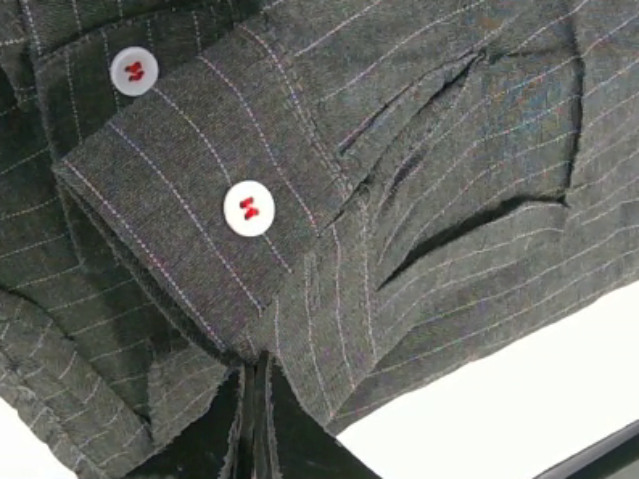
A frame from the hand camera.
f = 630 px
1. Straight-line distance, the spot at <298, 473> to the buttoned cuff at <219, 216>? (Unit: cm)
approx. 7 cm
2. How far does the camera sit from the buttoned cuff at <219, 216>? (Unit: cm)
approx. 13 cm
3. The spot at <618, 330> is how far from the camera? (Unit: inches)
approx. 12 in
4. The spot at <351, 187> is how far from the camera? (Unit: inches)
approx. 6 in
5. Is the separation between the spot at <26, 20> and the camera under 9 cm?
no
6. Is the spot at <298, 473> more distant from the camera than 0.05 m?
yes
